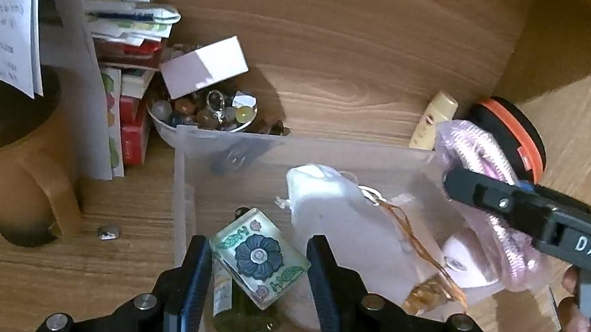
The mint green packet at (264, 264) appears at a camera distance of 11.6 centimeters.
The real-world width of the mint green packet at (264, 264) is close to 3.5 centimeters.
